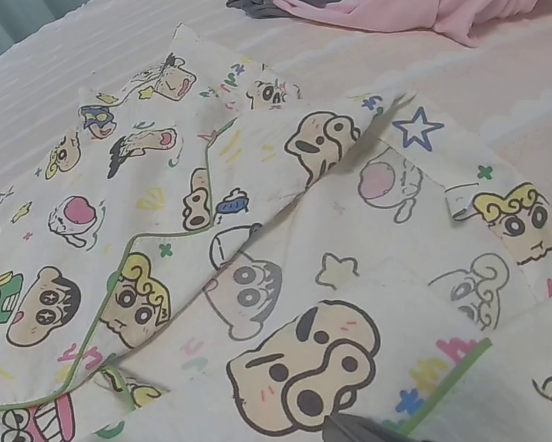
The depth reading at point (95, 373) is 14.6 cm.
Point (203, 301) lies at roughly 17.3 cm from the camera.
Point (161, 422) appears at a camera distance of 10.5 cm.
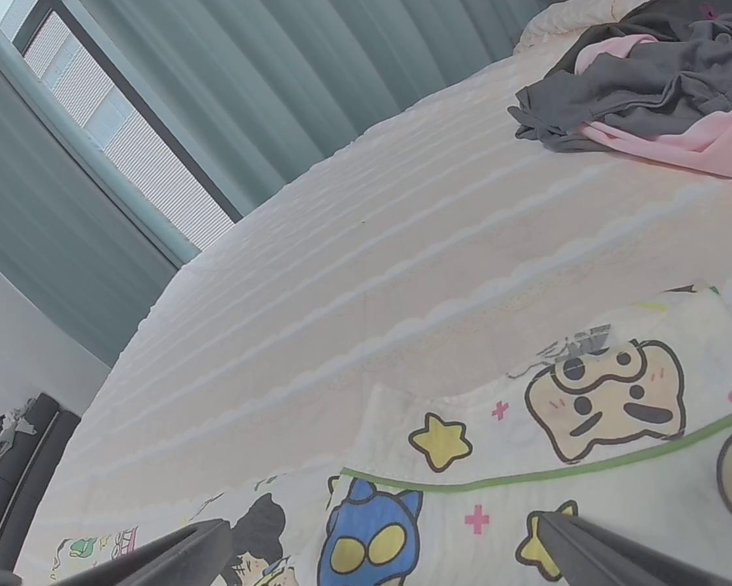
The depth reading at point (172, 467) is 25.2 cm.
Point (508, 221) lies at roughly 24.1 cm from the camera.
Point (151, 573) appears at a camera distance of 4.8 cm.
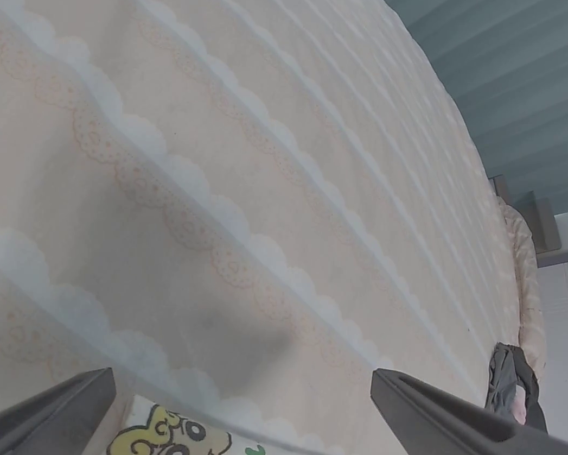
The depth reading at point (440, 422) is 5.8 cm.
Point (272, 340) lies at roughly 14.0 cm from the camera.
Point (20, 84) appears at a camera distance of 8.1 cm.
